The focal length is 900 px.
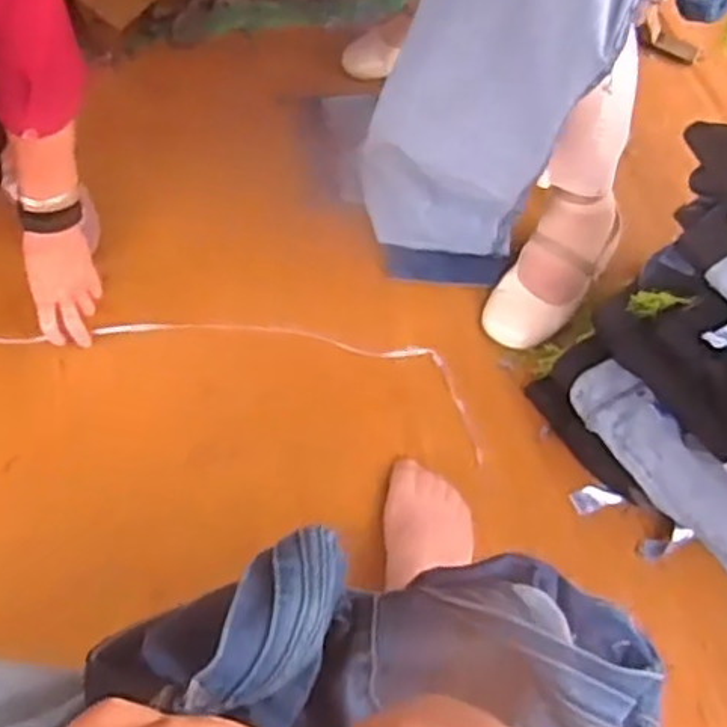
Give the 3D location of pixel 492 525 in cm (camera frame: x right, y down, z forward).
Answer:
(14.1, 17.4, 101.0)

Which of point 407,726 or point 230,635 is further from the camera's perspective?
point 230,635

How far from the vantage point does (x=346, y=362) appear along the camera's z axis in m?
1.092

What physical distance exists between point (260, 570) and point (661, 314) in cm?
60.2

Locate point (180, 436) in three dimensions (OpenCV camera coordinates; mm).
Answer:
(-207, 79, 1033)

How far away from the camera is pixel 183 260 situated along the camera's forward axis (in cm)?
114.9

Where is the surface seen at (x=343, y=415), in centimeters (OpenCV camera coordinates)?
(-2.4, 5.7, 106.0)

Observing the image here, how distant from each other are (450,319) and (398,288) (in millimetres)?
77

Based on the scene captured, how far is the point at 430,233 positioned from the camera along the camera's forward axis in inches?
44.48

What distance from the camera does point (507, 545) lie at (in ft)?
3.274

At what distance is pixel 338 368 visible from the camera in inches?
42.75

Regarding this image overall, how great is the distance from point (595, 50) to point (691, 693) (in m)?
0.637

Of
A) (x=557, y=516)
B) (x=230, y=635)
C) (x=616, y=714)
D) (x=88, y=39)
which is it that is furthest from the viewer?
(x=88, y=39)

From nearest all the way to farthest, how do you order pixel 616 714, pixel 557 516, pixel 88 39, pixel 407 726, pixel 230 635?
pixel 407 726, pixel 230 635, pixel 616 714, pixel 557 516, pixel 88 39

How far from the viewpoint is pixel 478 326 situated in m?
1.108

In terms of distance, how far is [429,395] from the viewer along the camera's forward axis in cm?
105.7

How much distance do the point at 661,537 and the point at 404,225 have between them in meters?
0.465

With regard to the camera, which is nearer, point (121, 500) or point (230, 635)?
point (230, 635)

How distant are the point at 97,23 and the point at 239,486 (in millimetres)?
710

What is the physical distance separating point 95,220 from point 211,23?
40.5 centimetres

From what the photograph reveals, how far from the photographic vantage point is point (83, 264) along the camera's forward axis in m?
1.030

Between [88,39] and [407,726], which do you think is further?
[88,39]

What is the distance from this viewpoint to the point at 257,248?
1.163 meters
